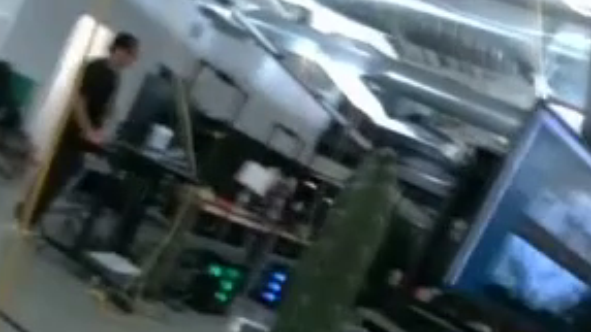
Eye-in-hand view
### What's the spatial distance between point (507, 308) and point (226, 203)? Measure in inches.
131.9 in

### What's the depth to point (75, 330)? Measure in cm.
337.5 cm

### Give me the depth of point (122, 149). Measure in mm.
4390 mm

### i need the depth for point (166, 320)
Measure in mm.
4380 mm

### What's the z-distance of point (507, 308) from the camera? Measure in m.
1.486 m

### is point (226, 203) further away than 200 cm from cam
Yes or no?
yes

